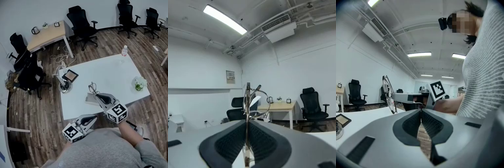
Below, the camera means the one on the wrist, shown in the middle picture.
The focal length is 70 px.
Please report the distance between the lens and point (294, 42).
From the look of it, point (294, 42) is 2.21 m from the camera.
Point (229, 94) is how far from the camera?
In camera coordinates, point (229, 94) has a depth of 2.92 m.
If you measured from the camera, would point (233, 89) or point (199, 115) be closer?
Point (233, 89) and point (199, 115) differ in depth, and the closer of them is point (199, 115).
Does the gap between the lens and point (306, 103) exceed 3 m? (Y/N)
N
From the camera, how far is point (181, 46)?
The estimated depth of point (181, 46) from the camera is 1.62 m.
